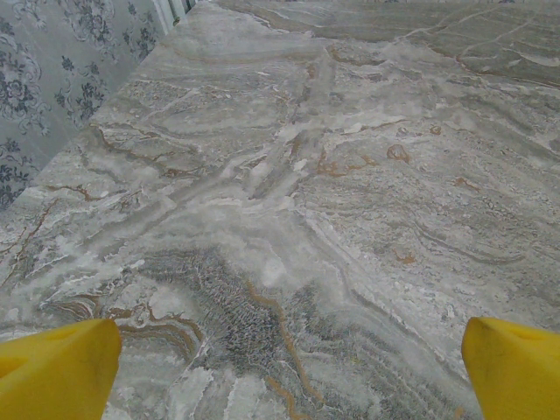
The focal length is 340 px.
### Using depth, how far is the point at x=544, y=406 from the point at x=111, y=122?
0.291 m

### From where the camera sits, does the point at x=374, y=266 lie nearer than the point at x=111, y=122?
Yes

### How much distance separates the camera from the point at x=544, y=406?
0.066 m

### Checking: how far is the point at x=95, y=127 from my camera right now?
0.262 m

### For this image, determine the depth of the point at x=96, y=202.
0.212 m

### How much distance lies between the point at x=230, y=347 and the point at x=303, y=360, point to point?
0.032 m

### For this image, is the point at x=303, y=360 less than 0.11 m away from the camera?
No

